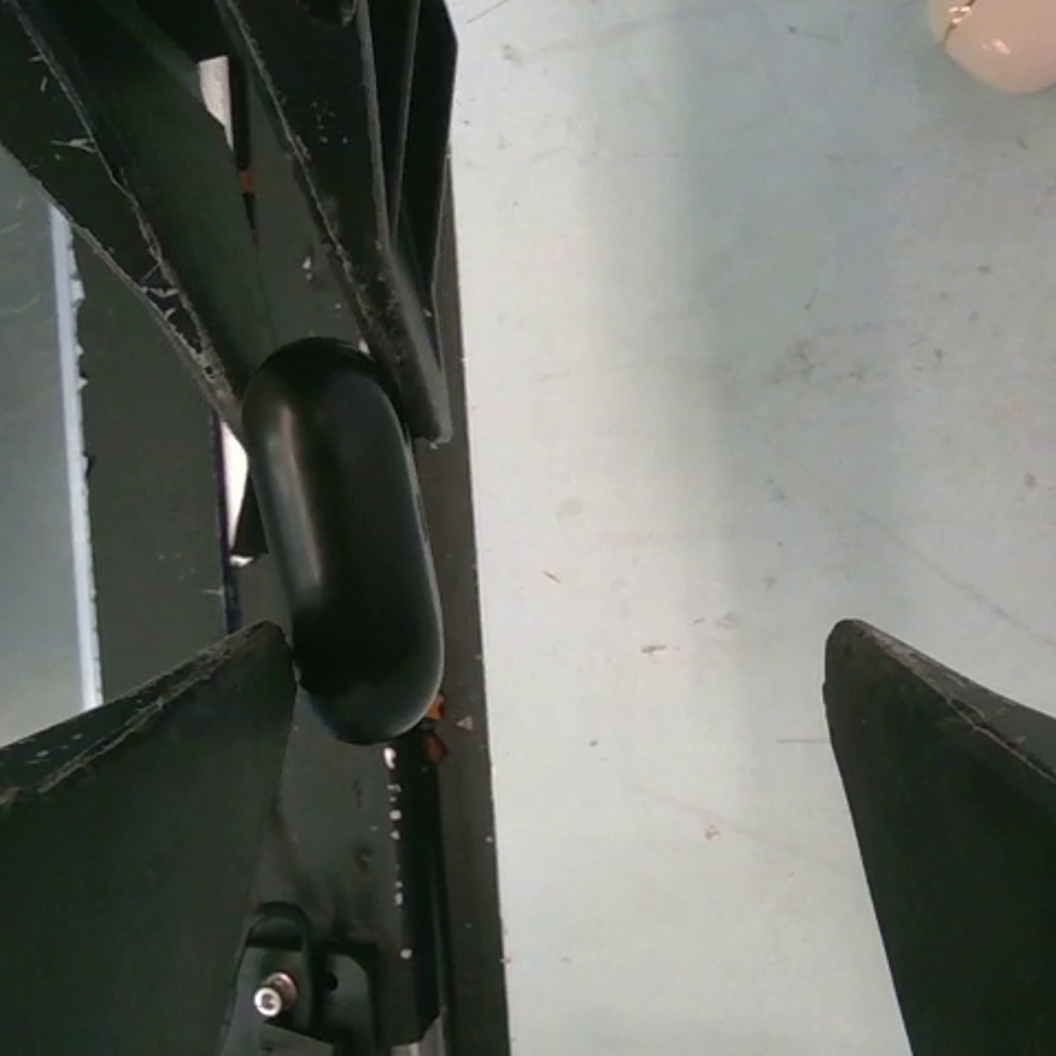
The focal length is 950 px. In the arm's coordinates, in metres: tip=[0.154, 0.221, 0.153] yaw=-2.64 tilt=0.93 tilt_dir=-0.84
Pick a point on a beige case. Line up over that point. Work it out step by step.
Beige case: at (1019, 42)
Where the gripper would land: (702, 593)
Offset right in the image ≈ 0.088 m
Offset up in the image ≈ 0.144 m
Image right, in the arm's axes = (cos(yaw), sin(yaw)) = (cos(-2.64), sin(-2.64)) = (-0.877, -0.481)
Image up, in the arm's axes = (-sin(yaw), cos(yaw)) = (0.481, -0.877)
Move = offset right × image right + offset up × image up = 0.088 × (-0.877, -0.481) + 0.144 × (0.481, -0.877) = (-0.008, -0.169) m
Goal = tip + move = (0.154, 0.221) + (-0.008, -0.169) = (0.146, 0.052) m
Length of the move = √((-0.008)² + (-0.169)²) = 0.169 m
Lined up before the move (within 0.02 m)? 0.169 ≥ 0.02, so no
